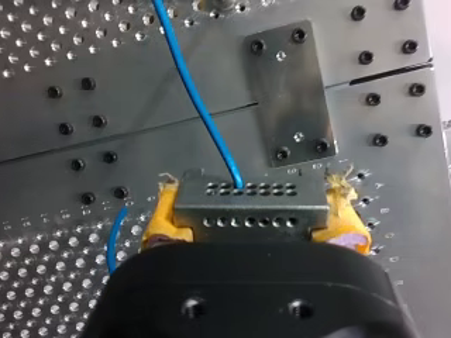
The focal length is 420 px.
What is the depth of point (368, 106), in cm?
32.4
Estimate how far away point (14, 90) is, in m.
0.365
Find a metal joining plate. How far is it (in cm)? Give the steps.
Location: (288, 90)
Edge pixels: (274, 28), (301, 160)
Size in the image = sqrt((301 - 274)**2 + (160 - 28)**2) = 135 px
Physical size ~ 10.3 cm
Distance = focal length * physical size / size in the image = 420 * 10.3 / 135 = 32.0 cm
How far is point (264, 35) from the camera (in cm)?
32.2
